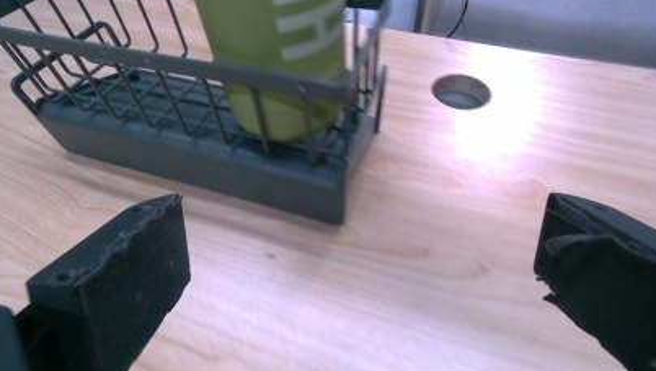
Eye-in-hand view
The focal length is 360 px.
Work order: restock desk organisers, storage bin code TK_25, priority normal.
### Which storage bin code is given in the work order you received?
TK_25

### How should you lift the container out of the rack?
Grip its sides, lift straight up

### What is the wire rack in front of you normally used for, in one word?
Holding

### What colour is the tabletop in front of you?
Light wood brown

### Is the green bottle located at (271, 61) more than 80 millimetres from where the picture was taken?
Yes.

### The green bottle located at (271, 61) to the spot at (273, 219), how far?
106 millimetres.

